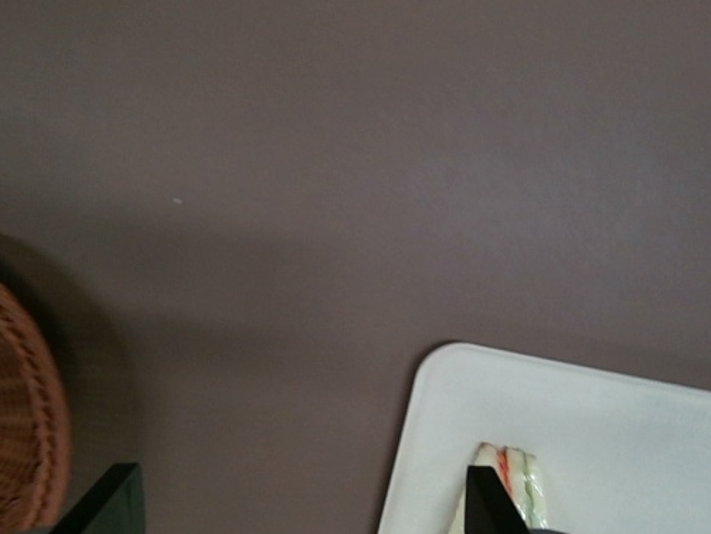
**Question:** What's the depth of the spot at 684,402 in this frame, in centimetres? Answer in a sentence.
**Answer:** Measured from the camera, the spot at 684,402 is 41.9 centimetres away.

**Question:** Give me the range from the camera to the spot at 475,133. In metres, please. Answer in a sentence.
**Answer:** The spot at 475,133 lies at roughly 0.393 metres from the camera.

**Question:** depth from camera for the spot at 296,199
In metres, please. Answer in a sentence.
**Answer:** The camera sees the spot at 296,199 at a depth of 0.393 metres.

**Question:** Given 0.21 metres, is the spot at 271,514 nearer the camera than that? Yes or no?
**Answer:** No

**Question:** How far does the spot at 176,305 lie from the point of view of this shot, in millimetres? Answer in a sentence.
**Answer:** From where the picture was taken, the spot at 176,305 is about 399 millimetres away.

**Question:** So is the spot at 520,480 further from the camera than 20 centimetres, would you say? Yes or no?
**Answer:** Yes

